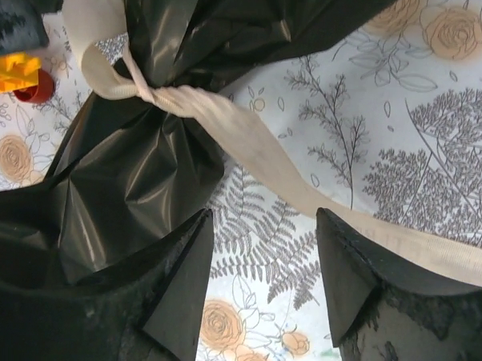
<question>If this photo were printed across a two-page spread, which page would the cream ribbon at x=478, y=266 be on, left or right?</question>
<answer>Right.</answer>
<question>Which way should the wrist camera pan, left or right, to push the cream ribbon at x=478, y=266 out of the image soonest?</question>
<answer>Left.</answer>
